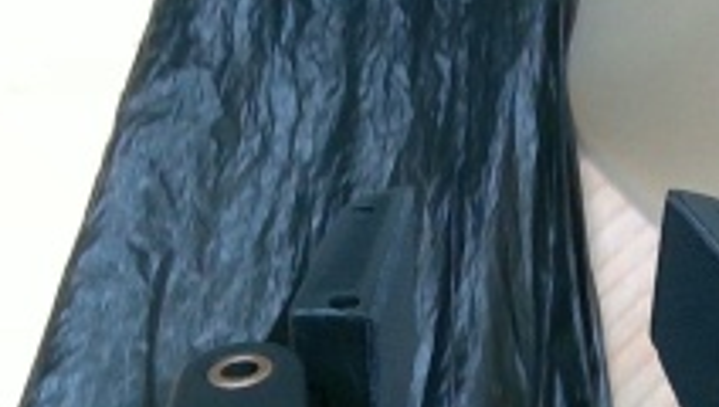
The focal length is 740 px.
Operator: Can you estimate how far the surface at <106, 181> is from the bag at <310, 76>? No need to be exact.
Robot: I get 2 inches.
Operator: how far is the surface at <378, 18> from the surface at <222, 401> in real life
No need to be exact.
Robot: Close to 6 inches.
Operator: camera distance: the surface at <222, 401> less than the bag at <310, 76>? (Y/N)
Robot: Y
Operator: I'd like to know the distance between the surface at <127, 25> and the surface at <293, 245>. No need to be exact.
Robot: Around 3 inches.
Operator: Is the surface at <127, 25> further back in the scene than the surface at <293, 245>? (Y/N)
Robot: Y
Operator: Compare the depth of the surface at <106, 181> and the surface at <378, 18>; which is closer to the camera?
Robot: Closer: the surface at <106, 181>
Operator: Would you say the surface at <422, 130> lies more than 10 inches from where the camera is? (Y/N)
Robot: N
